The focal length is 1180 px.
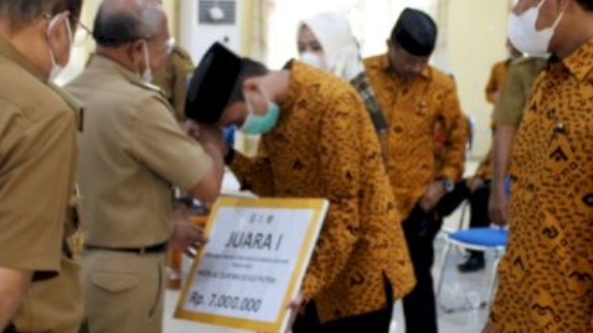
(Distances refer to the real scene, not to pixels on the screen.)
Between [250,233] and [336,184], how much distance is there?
278 millimetres

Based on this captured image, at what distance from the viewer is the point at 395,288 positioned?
10.4 feet

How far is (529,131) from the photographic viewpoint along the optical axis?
95.5 inches

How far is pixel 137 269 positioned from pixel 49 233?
1156 millimetres

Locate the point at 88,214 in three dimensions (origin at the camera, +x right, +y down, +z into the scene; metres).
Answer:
(-0.55, 0.13, 3.10)

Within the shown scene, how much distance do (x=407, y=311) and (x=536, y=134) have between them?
242 cm

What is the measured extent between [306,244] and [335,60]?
864mm

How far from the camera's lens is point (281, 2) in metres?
12.7

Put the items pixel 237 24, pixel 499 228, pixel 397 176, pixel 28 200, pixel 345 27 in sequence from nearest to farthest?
1. pixel 28 200
2. pixel 345 27
3. pixel 397 176
4. pixel 499 228
5. pixel 237 24

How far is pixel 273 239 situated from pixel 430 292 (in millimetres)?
1875

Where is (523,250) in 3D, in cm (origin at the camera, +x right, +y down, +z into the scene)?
(46, 17, 239)

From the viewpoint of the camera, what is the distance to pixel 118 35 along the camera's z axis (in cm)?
313

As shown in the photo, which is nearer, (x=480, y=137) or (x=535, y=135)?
(x=535, y=135)

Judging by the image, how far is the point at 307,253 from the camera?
2.91 metres

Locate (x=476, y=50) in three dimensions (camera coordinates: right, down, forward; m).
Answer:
(2.14, -1.38, 14.02)

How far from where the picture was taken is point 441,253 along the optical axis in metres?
8.30

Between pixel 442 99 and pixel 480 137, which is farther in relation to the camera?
pixel 480 137

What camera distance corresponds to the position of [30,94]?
6.51 feet

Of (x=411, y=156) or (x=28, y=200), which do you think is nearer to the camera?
(x=28, y=200)

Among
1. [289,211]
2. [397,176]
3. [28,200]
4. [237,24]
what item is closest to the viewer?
[28,200]

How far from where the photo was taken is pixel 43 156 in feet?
6.46

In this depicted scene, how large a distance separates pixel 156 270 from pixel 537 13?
1324 mm

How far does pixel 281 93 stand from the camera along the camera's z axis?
301cm
